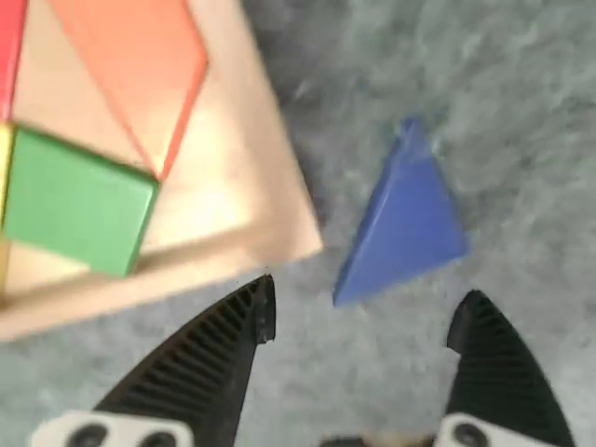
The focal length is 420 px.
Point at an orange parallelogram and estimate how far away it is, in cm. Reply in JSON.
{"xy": [140, 47], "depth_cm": 9.9}
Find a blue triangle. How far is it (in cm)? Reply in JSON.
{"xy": [411, 233], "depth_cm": 13.7}
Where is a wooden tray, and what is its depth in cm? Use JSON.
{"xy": [235, 213], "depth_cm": 13.5}
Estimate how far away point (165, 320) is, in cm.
16.4
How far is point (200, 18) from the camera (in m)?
0.095
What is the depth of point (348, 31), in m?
0.105
